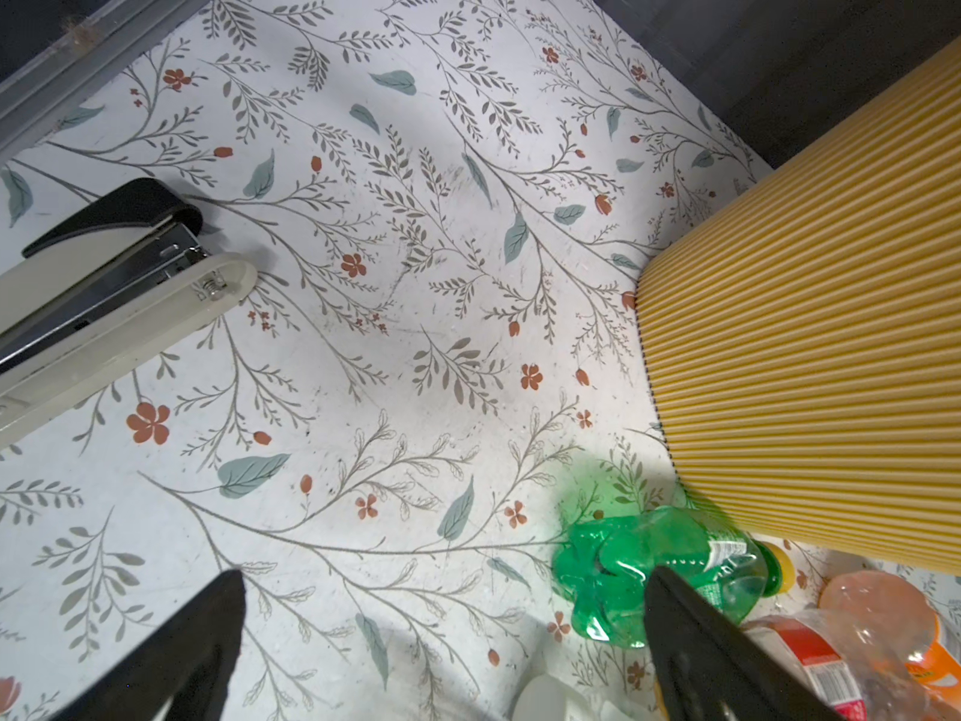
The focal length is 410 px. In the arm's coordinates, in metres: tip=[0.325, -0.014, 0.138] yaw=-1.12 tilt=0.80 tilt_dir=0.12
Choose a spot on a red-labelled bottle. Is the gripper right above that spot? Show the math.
Red-labelled bottle: pixel (802, 649)
Where the gripper would land: (362, 536)
Gap right in the picture ≈ 0.229 m
Gap up in the picture ≈ -0.059 m
Picture right, in the arm's axes = (cos(yaw), sin(yaw)) = (cos(-1.12), sin(-1.12)) = (0.436, -0.900)
Picture up, in the arm's axes = (-sin(yaw), cos(yaw)) = (0.900, 0.436)
Move = gap right × picture right + gap up × picture up = 0.229 × (0.436, -0.900) + (-0.059) × (0.900, 0.436) = (0.047, -0.232) m
Target = tip + move = (0.325, -0.014) + (0.047, -0.232) = (0.372, -0.246) m
Distance to move = √(0.047² + (-0.232)²) = 0.237 m
Lined up (within 0.02 m)? 0.237 ≥ 0.02, so no
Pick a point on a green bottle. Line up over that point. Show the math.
Green bottle: pixel (614, 562)
Where the gripper would land: (362, 536)
Gap right in the picture ≈ 0.118 m
Gap up in the picture ≈ -0.013 m
Picture right, in the arm's axes = (cos(yaw), sin(yaw)) = (cos(-1.12), sin(-1.12)) = (0.436, -0.900)
Picture up, in the arm's axes = (-sin(yaw), cos(yaw)) = (0.900, 0.436)
Move = gap right × picture right + gap up × picture up = 0.118 × (0.436, -0.900) + (-0.013) × (0.900, 0.436) = (0.040, -0.112) m
Target = tip + move = (0.325, -0.014) + (0.040, -0.112) = (0.365, -0.126) m
Distance to move = √(0.040² + (-0.112)²) = 0.119 m
Lined up to begin with (within 0.02 m)? 0.119 ≥ 0.02, so no
